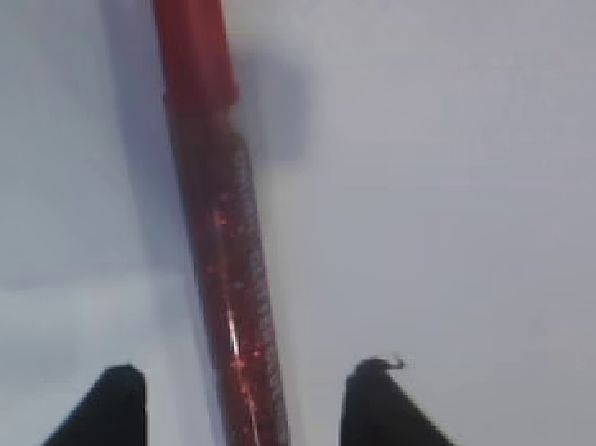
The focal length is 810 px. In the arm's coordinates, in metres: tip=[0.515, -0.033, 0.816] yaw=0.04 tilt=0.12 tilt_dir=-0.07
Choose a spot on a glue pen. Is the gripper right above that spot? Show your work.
Glue pen: pixel (223, 270)
Spot straight below the gripper: (217, 293)
Offset right in the picture ~ 0.001 m
Offset up in the picture ~ 0.005 m
Picture right, in the arm's axes = (cos(yaw), sin(yaw)) = (cos(0.04), sin(0.04)) = (0.999, 0.040)
Picture up, in the arm's axes = (-sin(yaw), cos(yaw)) = (-0.040, 0.999)
Move = offset right * picture right + offset up * picture up = 0.001 * (0.999, 0.040) + 0.005 * (-0.040, 0.999) = (0.001, 0.005) m
New position = tip + move = (0.515, -0.033) + (0.001, 0.005) = (0.516, -0.028) m
Distance to move = sqrt(0.001**2 + 0.005**2) = 0.005 m
Lined up (within 0.02 m)? 0.005 < 0.02, so yes
